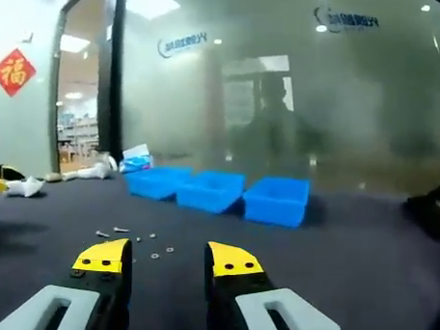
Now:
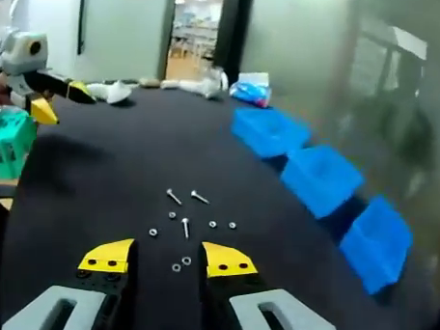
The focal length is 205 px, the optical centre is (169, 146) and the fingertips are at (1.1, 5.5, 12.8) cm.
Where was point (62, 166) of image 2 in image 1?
[12, 238]
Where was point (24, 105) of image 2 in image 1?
out of view
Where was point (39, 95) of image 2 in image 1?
out of view
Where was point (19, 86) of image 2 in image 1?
out of view
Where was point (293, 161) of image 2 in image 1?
[184, 189]
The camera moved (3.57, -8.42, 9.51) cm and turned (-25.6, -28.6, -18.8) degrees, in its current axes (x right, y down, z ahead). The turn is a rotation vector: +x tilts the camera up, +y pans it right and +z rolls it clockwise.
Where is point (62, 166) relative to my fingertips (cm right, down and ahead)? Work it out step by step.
Match in image 1: (12, 238)
Lens distortion: too large to triangulate
Depth by eye ≈ 27.7 cm
Right of the camera ≈ -16.2 cm
Down from the camera ≈ 3.0 cm
From the fingertips = (right, down, depth) − fingertips = (-16.2, 3.0, 27.7) − (1.1, 5.5, 12.8) = (-17.3, -2.5, 14.9) cm
Between the fingers? no
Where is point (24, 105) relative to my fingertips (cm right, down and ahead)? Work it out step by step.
Match in image 1: out of view, so can't triangulate
Depth by eye ≈ 20.4 cm
Right of the camera ≈ -18.1 cm
Down from the camera ≈ -5.1 cm
From the fingertips = (right, down, depth) − fingertips = (-18.1, -5.1, 20.4) − (1.1, 5.5, 12.8) = (-19.2, -10.6, 7.6) cm
Between the fingers? no
